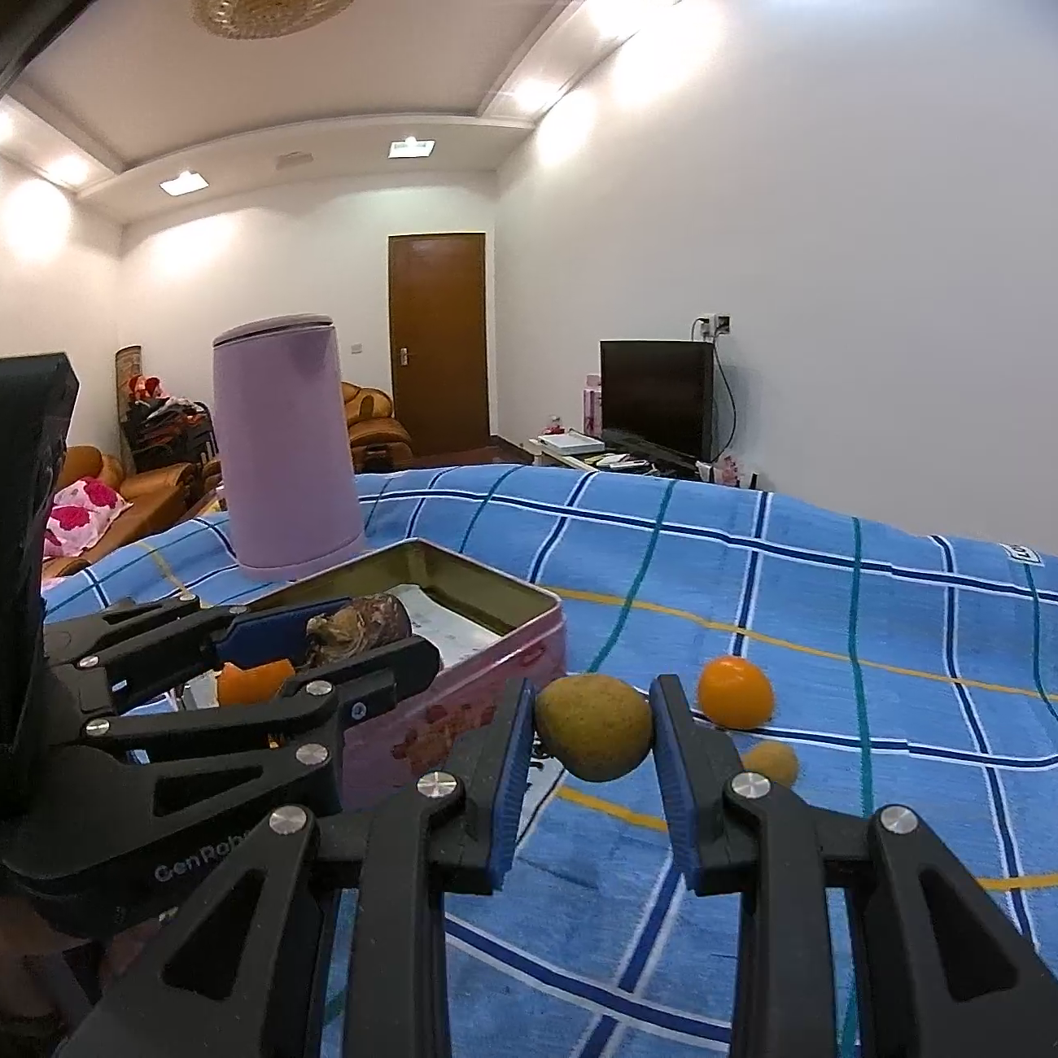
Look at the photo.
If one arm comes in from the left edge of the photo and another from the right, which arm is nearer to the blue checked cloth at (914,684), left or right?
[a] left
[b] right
b
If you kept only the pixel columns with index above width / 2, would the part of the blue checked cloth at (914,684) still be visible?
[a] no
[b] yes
b
